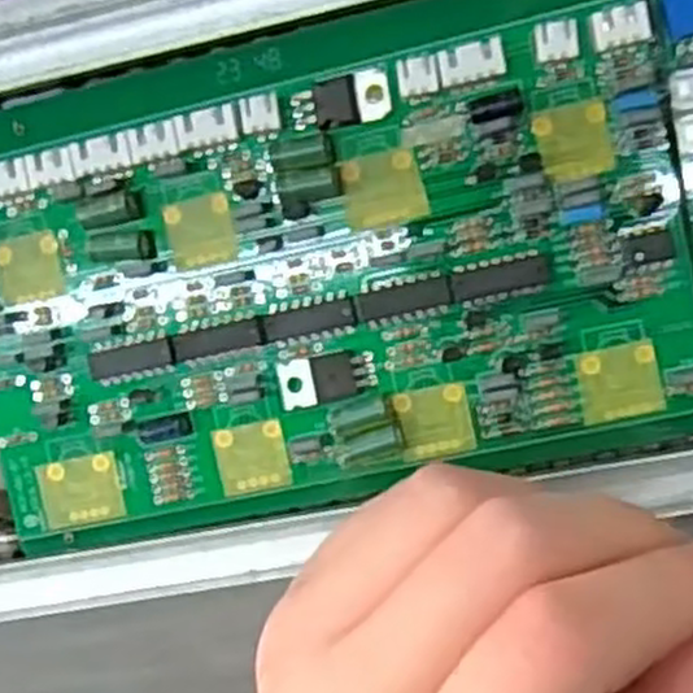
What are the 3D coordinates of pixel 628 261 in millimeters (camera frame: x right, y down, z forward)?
(57, -17, 204)

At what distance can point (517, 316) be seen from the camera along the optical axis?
0.207 m

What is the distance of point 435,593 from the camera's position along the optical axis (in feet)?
0.488

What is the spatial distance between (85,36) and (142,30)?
0.012 meters

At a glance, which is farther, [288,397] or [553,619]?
[288,397]

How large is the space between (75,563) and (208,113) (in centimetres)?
10.2

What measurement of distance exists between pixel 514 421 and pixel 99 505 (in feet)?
0.309

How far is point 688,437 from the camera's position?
0.210 metres

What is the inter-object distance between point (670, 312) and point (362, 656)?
3.89 inches

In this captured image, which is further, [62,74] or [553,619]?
[62,74]

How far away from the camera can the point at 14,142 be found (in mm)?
214

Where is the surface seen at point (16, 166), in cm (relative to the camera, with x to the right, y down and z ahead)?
(-7.1, -3.9, 21.1)

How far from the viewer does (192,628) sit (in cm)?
21.3

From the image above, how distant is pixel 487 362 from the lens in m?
0.209

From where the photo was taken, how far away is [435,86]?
0.200 meters

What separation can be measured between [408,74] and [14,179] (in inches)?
3.41

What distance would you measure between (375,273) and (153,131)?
5.5 centimetres

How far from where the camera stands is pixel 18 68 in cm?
21.0

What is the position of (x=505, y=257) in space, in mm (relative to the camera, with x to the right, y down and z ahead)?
(33, -18, 205)

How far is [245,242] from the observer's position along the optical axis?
0.210 metres
